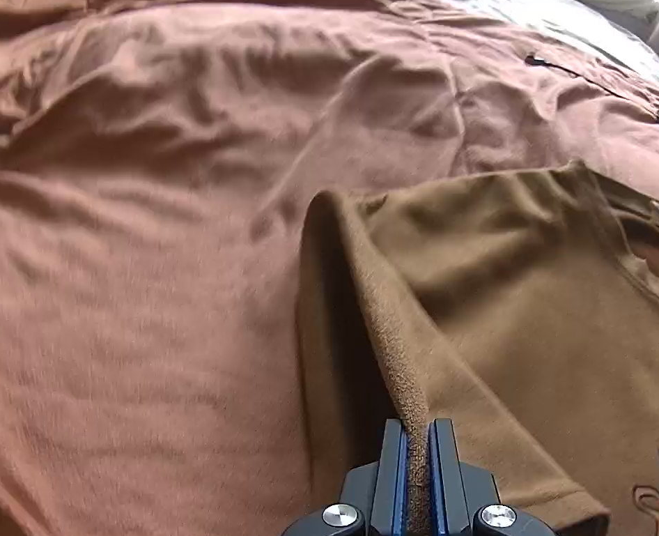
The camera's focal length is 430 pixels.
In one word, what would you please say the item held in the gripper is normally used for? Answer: Wearing
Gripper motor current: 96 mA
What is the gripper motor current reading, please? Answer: It is 96 mA.
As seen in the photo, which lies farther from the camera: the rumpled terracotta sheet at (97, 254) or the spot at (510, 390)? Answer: the rumpled terracotta sheet at (97, 254)
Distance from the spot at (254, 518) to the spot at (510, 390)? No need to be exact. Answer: 5 inches
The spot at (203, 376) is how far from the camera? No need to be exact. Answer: 7 inches
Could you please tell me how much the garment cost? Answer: I can't tell its price from the photo.
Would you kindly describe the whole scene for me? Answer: A dark gripper with blue inner edges is holding a fold of a brown garment. The garment lies on a wrinkled, pinkish fabric that covers most of the view. Near the top right there is a thin dark cord-like object, with a brighter, pale area beyond it.
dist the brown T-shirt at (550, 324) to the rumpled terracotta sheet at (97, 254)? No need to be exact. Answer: 10 inches
